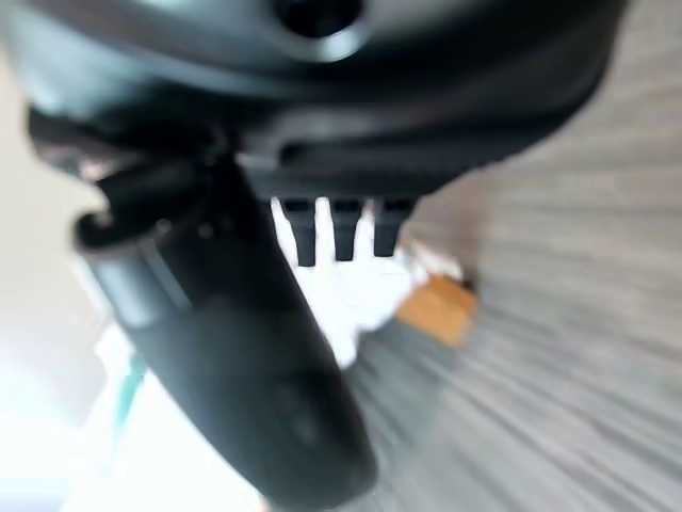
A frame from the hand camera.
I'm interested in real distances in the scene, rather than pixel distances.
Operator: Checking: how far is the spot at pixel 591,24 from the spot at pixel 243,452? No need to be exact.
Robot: ~0.09 meters
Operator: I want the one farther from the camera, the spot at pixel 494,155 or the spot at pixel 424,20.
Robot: The spot at pixel 494,155 is farther.
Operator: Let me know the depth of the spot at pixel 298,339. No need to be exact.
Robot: The camera is 0.06 meters from the spot at pixel 298,339.
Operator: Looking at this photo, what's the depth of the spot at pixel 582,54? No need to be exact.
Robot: Estimated at 0.05 meters.
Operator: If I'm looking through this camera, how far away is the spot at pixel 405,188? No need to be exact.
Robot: Its depth is about 0.08 meters.
